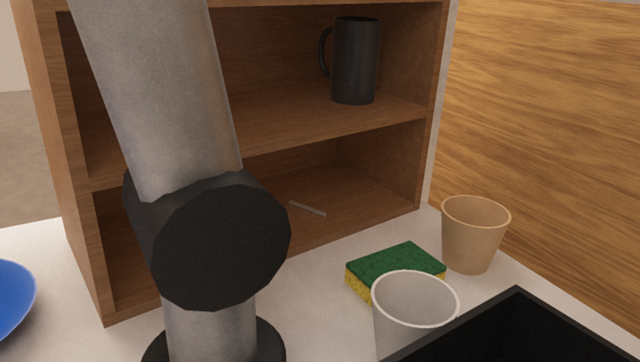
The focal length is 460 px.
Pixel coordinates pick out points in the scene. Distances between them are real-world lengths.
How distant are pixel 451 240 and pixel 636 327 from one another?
389 mm

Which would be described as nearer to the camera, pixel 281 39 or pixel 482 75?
pixel 281 39

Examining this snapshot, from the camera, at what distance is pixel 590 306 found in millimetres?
770

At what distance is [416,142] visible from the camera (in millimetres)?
682

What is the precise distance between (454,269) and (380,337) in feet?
0.659

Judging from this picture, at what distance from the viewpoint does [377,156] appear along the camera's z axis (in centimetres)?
75.9

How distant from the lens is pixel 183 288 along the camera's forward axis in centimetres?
29.6

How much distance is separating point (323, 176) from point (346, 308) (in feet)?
1.048

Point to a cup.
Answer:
(469, 240)

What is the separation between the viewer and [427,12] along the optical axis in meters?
0.611

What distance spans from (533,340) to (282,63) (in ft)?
1.673

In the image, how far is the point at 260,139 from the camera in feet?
1.674

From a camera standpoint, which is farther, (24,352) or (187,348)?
(24,352)

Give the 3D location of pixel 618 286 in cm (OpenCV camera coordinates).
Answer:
(46.9, 16.5, 72.2)

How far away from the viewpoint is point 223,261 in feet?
0.995

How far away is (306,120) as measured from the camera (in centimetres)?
57.8

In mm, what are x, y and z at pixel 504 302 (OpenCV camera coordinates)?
(165, 109, 411)

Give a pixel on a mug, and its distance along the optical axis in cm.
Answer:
[352, 59], 61.8 cm

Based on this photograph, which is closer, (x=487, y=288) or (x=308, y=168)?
(x=487, y=288)
